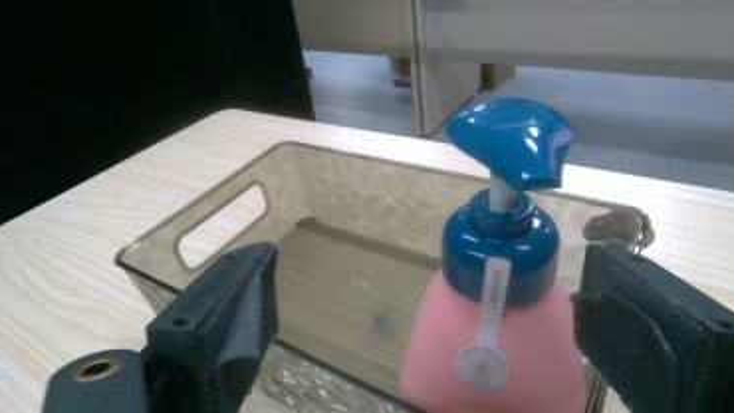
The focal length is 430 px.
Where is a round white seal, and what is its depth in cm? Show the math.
Location: (481, 362)
Endpoints: (457, 367), (508, 367)
Size in the image = 508 - 457 = 51 px
True size ~ 1.7 cm
Distance from the camera = focal length * true size / size in the image = 430 * 1.7 / 51 = 14.3 cm
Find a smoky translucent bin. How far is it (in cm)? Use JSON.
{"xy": [350, 211], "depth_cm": 35.3}
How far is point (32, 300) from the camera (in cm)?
35.0
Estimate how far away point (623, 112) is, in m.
1.899
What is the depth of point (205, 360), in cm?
6.7
